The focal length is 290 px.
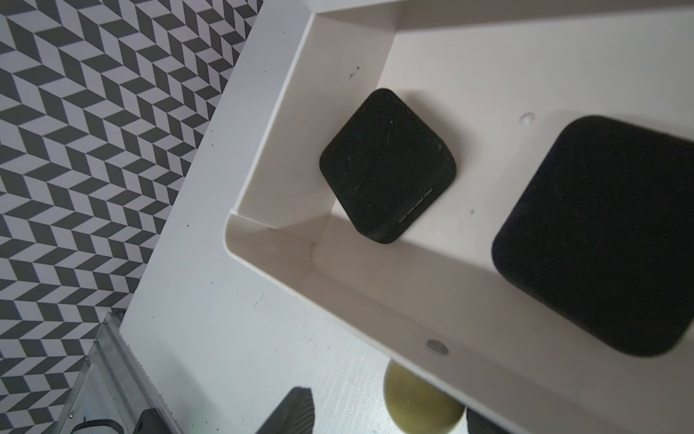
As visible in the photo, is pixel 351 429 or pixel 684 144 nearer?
pixel 684 144

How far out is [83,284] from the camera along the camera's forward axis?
46.9 cm

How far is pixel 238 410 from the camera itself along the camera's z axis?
0.896ft

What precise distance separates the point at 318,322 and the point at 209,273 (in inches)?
7.02

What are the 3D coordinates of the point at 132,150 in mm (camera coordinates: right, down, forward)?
(-319, -92, 467)

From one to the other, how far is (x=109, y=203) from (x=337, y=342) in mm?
430

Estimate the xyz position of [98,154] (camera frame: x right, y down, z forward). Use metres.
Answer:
(-0.348, -0.081, 0.442)

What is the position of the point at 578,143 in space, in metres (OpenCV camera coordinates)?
(0.099, -0.029, 0.116)

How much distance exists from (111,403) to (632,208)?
571 mm

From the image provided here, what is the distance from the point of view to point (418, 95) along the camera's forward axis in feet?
0.599

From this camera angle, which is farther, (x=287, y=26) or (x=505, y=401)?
(x=287, y=26)

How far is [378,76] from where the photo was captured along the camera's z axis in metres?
0.192

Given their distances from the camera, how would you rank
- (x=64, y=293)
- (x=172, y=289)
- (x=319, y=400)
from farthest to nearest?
(x=64, y=293) > (x=172, y=289) > (x=319, y=400)

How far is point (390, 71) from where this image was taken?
0.628 ft

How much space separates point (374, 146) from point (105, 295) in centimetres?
53.8

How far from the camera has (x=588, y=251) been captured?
10.4 centimetres

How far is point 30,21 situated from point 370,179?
47.1 centimetres

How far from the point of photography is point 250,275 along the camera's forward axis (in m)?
0.318

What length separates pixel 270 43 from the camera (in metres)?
0.442

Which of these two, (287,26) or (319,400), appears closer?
(319,400)

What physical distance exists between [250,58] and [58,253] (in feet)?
1.245

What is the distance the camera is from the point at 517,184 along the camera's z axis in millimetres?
136

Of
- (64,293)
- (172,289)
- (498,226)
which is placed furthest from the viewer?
(64,293)
